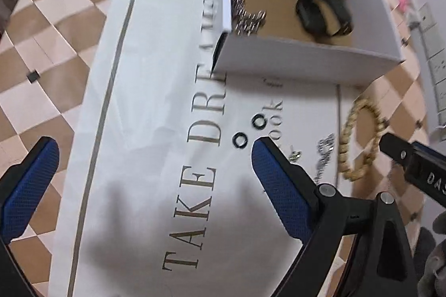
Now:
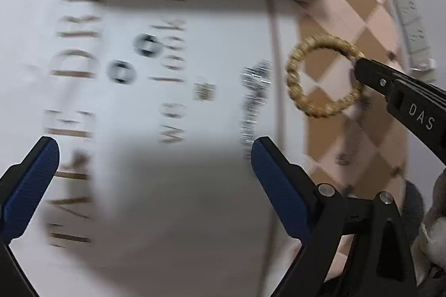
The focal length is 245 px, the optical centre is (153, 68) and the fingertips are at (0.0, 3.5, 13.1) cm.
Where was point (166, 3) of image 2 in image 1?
[271, 88]
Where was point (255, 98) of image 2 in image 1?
[324, 161]
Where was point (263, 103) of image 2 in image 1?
[329, 165]
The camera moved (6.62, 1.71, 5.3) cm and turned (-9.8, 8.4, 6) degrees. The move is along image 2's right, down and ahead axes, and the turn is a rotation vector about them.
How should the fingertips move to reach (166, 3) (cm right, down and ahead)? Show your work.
In image 1: (271, 88)
Lens distortion: too large to triangulate
Depth by eye ≈ 16.2 cm
Right of the camera = (x − centre x) × depth / focal length = (166 − 153) × 16.2 / 245 = 0.9 cm
Down from the camera = (y − centre y) × depth / focal length = (3 − 68) × 16.2 / 245 = -4.3 cm
Offset = (right, down, depth) − fingertips = (0.9, -4.3, 16.2) − (0.0, 3.5, 13.1) = (0.9, -7.8, 3.1) cm
Would the fingertips close on that exact spot? no
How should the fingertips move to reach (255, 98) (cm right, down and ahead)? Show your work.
In image 1: (324, 161)
Lens distortion: too large to triangulate
Depth by eye ≈ 15.0 cm
Right of the camera ≈ 6.7 cm
Down from the camera ≈ 1.9 cm
Offset = (right, down, depth) − fingertips = (6.7, 1.9, 15.0) − (0.0, 3.5, 13.1) = (6.7, -1.6, 1.9) cm
Would the fingertips close on that exact spot? no
